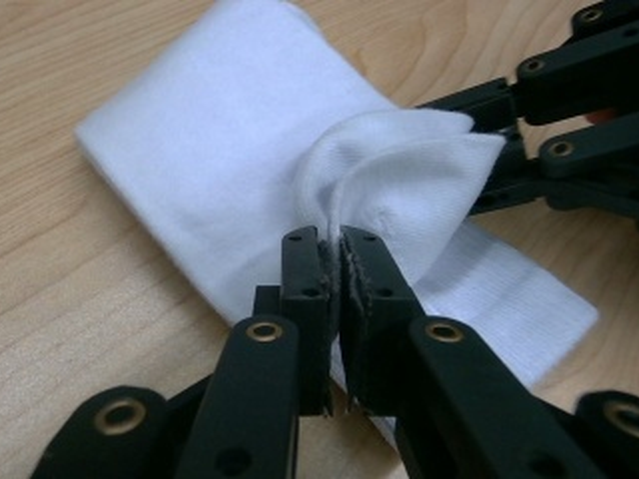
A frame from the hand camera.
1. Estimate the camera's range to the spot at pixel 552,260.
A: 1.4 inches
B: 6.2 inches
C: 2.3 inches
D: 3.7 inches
B
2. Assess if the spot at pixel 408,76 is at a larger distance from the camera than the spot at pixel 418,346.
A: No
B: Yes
B
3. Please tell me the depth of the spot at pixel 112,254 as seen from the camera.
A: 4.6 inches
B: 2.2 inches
A
